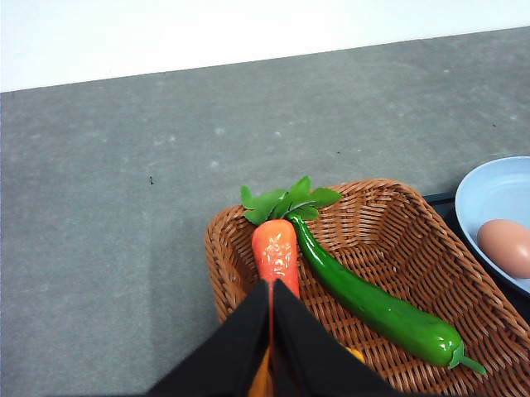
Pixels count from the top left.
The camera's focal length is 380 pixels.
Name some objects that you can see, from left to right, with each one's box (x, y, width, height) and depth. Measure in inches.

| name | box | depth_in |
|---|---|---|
| brown wicker basket | [205, 179, 325, 218] | 14.5 |
| orange carrot | [249, 219, 51, 178] | 11.8 |
| light blue plate | [455, 156, 75, 140] | 17.2 |
| brown egg | [478, 219, 52, 59] | 13.3 |

